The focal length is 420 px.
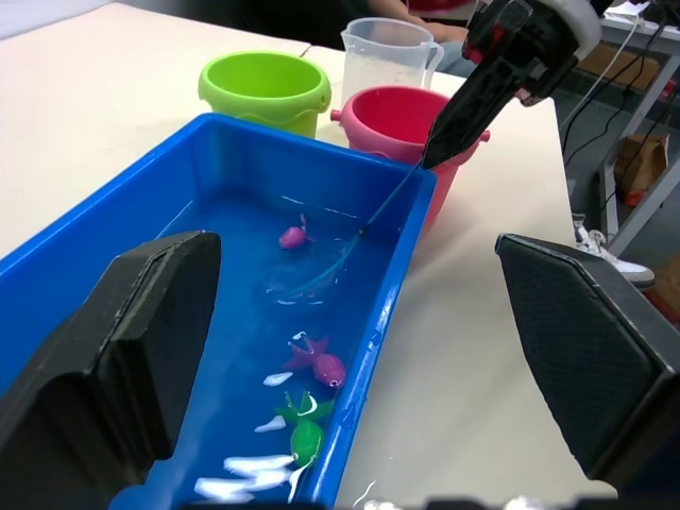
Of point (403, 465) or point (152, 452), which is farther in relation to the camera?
point (403, 465)

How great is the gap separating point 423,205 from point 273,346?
135 mm

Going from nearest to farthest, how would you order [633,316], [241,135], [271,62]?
[633,316], [241,135], [271,62]

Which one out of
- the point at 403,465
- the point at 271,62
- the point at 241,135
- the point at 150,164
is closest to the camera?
the point at 403,465

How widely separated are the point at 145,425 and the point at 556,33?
0.875 ft

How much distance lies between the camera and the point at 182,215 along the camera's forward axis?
0.334 meters

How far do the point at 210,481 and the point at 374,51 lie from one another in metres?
0.436

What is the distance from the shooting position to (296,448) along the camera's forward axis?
226 mm

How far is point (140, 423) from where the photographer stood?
0.066m

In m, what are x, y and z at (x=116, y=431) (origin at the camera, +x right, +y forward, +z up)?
(-0.033, 0.061, -0.026)

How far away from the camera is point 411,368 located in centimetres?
28.0

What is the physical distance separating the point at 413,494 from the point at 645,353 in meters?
0.205

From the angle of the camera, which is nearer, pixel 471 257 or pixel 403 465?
pixel 403 465

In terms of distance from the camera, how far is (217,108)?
37.1 centimetres

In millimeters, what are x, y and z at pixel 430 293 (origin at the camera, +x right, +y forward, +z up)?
(71, 332, -32)

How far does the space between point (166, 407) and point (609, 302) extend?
0.237 ft

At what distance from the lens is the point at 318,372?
0.851 feet

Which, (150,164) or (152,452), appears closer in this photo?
(152,452)

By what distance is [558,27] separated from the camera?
228 millimetres

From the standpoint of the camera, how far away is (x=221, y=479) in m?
0.213

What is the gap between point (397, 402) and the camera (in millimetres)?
260

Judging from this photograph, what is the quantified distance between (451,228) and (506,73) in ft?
0.584

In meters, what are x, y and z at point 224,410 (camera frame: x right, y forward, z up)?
(-0.066, 0.237, -0.089)
